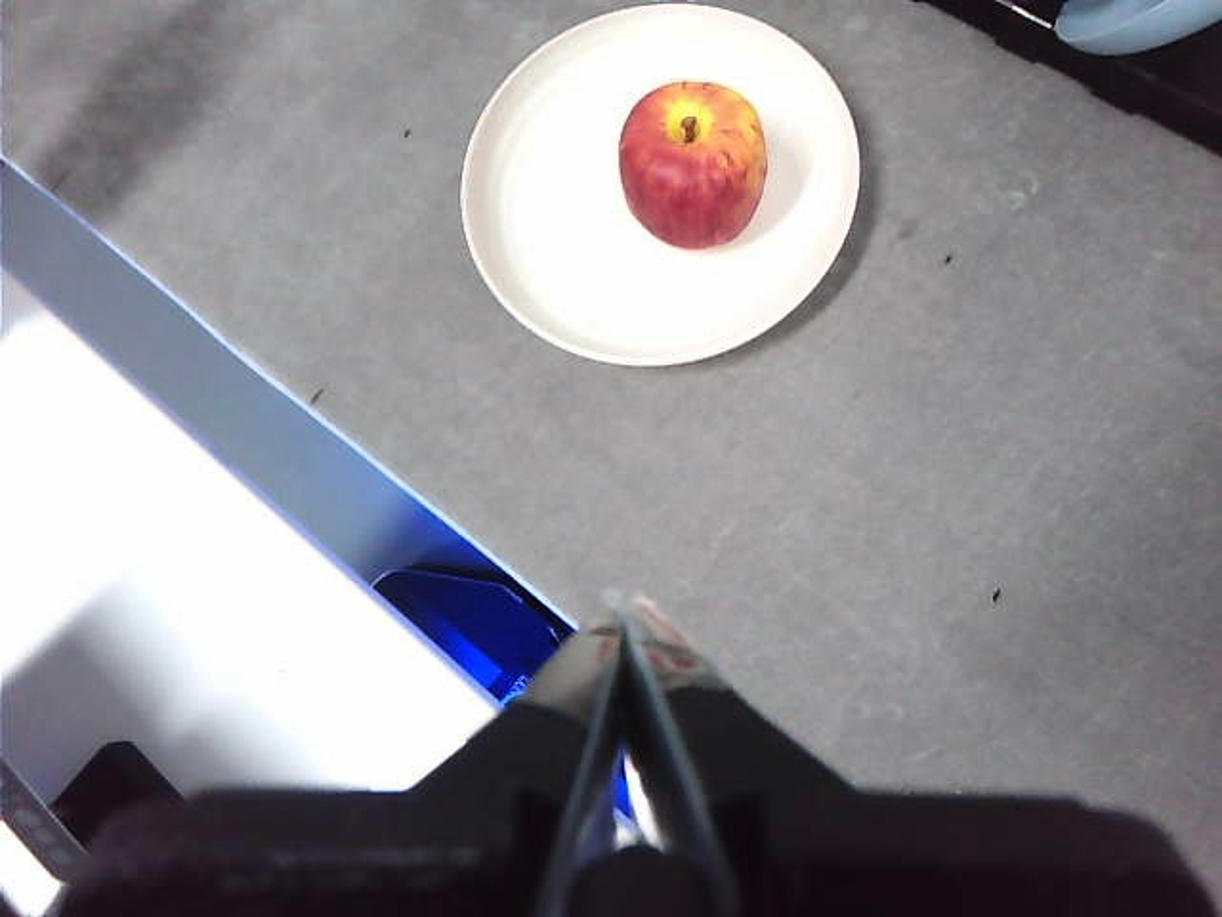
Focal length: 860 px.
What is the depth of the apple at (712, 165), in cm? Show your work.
Actual size ≈ 6.7 cm
Edge pixels: (621, 165), (766, 165)
Size in pixels = 766 - 621 = 145 px
Depth = focal length × actual size / size in pixels = 860 × 6.7 / 145 = 39.7 cm
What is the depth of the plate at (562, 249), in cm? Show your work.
Actual size ≈ 20.5 cm
Edge pixels: (463, 184), (858, 184)
Size in pixels = 858 - 463 = 395 px
Depth = focal length × actual size / size in pixels = 860 × 20.5 / 395 = 44.6 cm
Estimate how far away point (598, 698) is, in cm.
10.0
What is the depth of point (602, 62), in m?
0.468
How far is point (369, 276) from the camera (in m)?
0.468
